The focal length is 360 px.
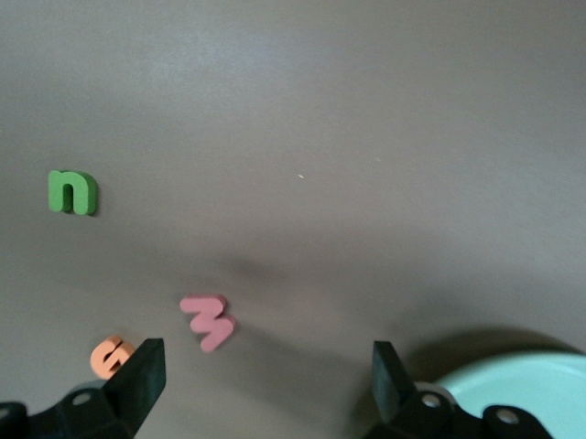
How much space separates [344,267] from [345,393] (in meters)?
0.083

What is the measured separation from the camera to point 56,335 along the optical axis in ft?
0.732

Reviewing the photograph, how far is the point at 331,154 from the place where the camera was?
7.84 inches

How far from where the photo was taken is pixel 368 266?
21.0 cm

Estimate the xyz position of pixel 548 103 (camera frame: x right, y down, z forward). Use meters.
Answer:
(0.138, -0.064, 0.191)

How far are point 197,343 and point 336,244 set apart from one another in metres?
0.107

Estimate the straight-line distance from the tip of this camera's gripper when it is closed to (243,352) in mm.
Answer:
66

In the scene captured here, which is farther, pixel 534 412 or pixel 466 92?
pixel 534 412

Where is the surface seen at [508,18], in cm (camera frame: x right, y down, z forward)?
(11.2, -10.7, 18.5)

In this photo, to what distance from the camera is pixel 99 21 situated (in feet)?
0.627

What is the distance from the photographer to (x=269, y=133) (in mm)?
198

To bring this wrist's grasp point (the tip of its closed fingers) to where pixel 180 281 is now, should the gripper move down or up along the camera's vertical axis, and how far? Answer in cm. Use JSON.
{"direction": "up", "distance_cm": 2.3}

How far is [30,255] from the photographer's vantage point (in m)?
0.215

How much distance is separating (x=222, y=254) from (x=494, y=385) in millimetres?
180

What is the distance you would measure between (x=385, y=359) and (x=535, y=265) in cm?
13.4

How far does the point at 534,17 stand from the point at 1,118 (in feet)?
0.978

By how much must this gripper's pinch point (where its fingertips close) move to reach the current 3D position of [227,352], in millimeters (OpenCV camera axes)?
(-32, 23, 58)

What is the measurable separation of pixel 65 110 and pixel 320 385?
0.224 meters

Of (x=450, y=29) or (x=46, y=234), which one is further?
(x=46, y=234)

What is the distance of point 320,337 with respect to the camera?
0.715 ft

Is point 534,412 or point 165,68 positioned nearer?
point 165,68

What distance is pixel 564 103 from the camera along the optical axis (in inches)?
7.52

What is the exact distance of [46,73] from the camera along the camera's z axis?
0.644ft

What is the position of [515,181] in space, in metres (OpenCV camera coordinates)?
(0.125, -0.022, 0.199)

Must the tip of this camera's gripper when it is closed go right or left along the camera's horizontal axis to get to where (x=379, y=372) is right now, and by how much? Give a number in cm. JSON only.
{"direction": "right", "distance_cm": 4.3}
